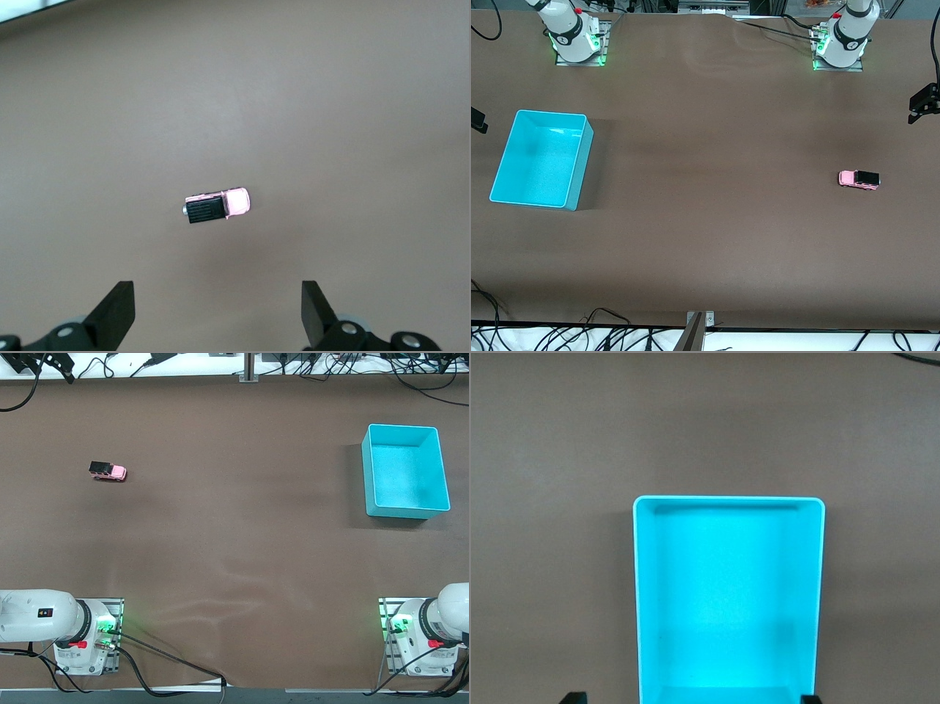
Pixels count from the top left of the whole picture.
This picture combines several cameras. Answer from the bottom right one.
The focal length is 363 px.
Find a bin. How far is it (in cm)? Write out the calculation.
Location: (728, 499)
Endpoints: (636, 612), (819, 612)
Size in the image = 819 - 636 = 183 px
Actual size ~ 24.2 cm
Depth = focal length * actual size / size in the image = 363 * 24.2 / 183 = 48.0 cm
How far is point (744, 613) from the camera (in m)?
0.57
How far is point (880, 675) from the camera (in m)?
0.59
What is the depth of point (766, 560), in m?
0.56
